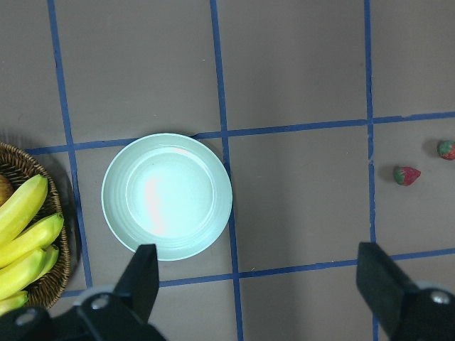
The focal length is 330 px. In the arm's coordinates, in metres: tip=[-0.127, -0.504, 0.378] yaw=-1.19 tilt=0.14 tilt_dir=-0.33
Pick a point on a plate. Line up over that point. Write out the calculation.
Plate: at (166, 191)
Spot straight below the gripper: (224, 172)
Gap right in the image ≈ -0.090 m
Gap up in the image ≈ -0.029 m
Image right, in the arm's axes = (cos(yaw), sin(yaw)) = (cos(-1.19), sin(-1.19)) = (0.372, -0.928)
Image up, in the arm's axes = (-sin(yaw), cos(yaw)) = (0.928, 0.372)
Move = gap right × image right + gap up × image up = -0.090 × (0.372, -0.928) + (-0.029) × (0.928, 0.372) = (-0.060, 0.073) m
Target = tip + move = (-0.127, -0.504) + (-0.060, 0.073) = (-0.187, -0.431) m
Distance to move = √((-0.060)² + 0.073²) = 0.094 m
Lined up before the move (within 0.02 m)? 0.094 ≥ 0.02, so no
